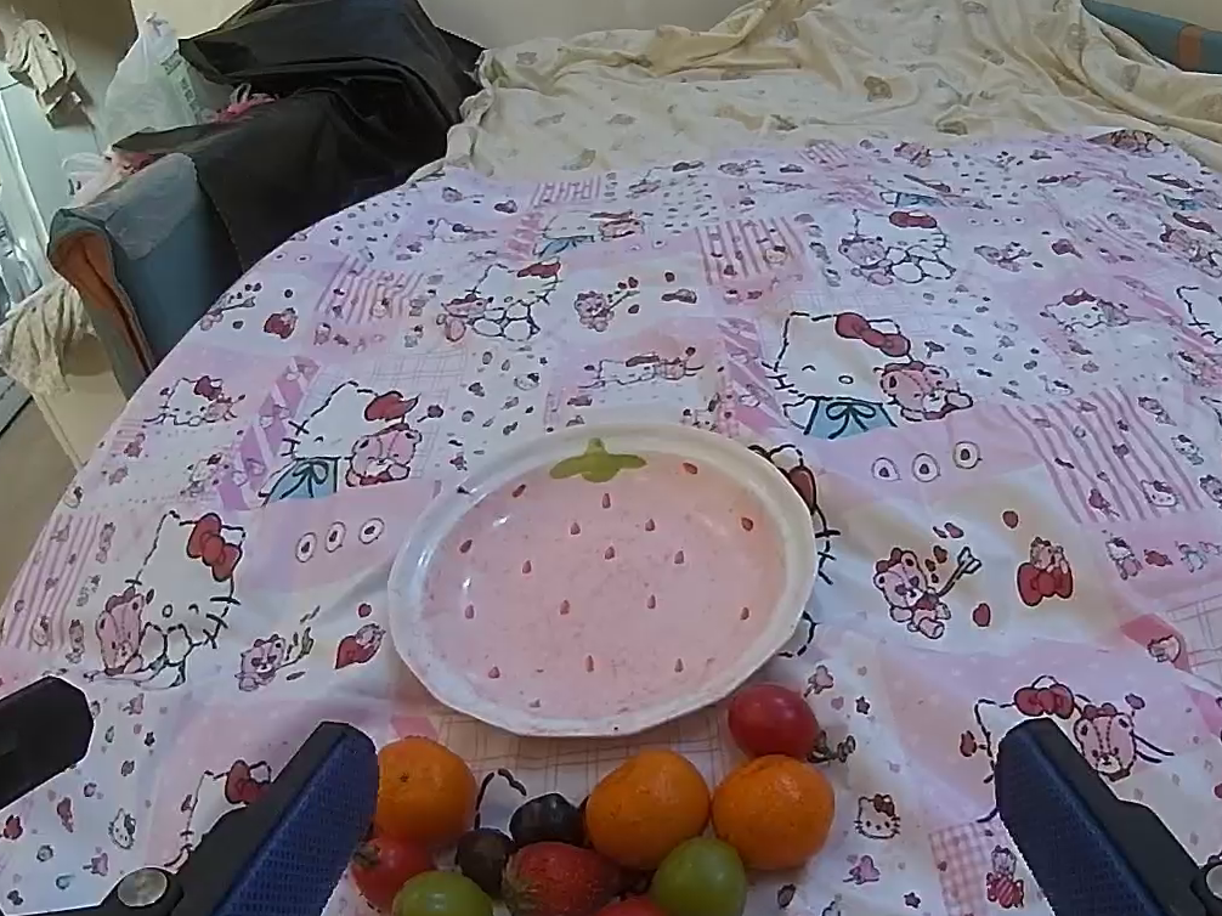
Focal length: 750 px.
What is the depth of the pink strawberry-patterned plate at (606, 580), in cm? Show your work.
Actual size ≈ 19.6 cm
Edge pixels: (390, 586), (814, 575)
Size in pixels = √((814 - 390)² + (586 - 575)²) = 424 px
Distance from the camera = focal length × actual size / size in pixels = 750 × 19.6 / 424 = 34.7 cm
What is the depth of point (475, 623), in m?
0.345
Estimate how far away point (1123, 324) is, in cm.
44.9
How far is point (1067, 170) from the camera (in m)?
0.715
